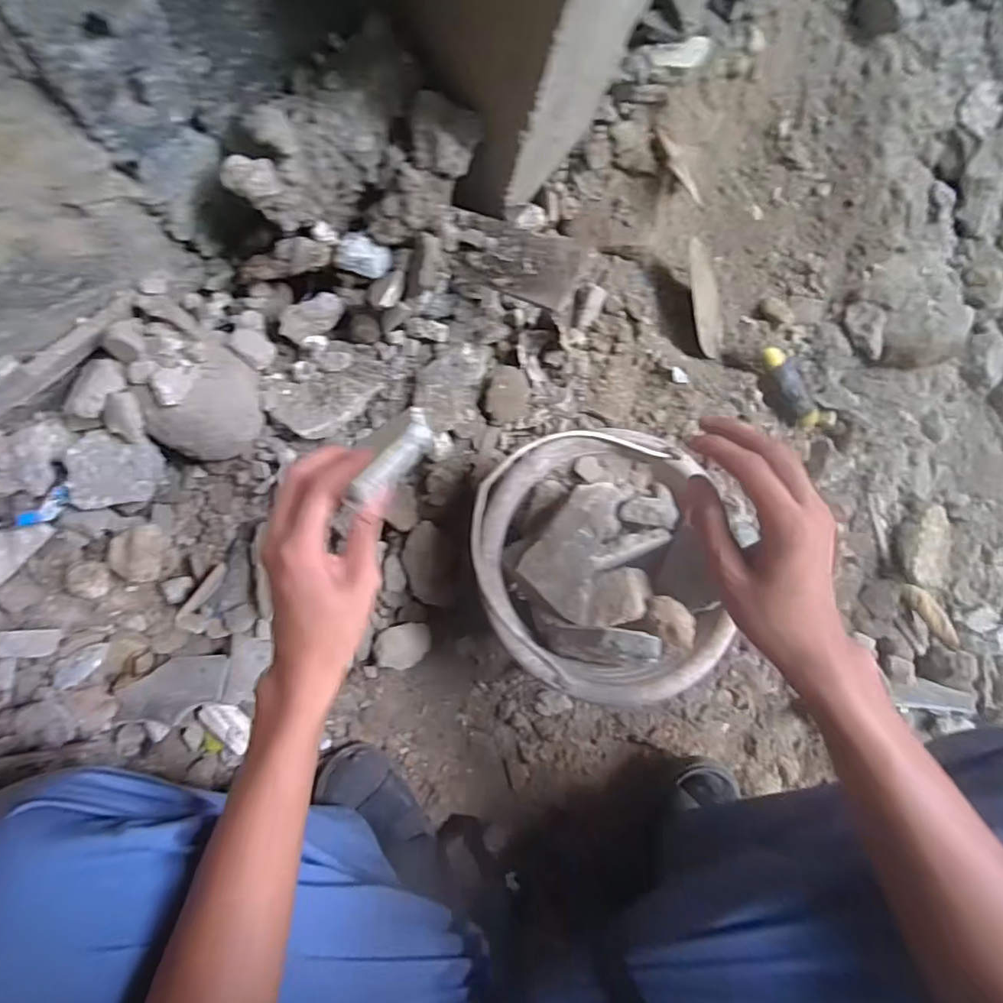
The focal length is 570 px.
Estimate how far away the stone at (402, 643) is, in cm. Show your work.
Opposite edges: (373, 646), (430, 646)
Actual size ≈ 6.4 cm
Apparent size = 430 − 373 = 57 px
Depth = focal length × actual size / apparent size = 570 × 6.4 / 57 = 64.0 cm
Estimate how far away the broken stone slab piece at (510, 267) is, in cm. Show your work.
Opposite edges: (448, 221), (585, 261)
Actual size ≈ 13.3 cm
Apparent size = √((585 − 448)² + (261 − 221)²) = 143 px
Depth = focal length × actual size / apparent size = 570 × 13.3 / 143 = 53.0 cm
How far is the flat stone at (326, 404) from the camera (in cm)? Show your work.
Opposite edges: (265, 410), (388, 377)
Actual size ≈ 13.1 cm
Apparent size = √((388 − 265)² + (410 − 377)²) = 127 px
Depth = focal length × actual size / apparent size = 570 × 13.1 / 127 = 58.8 cm
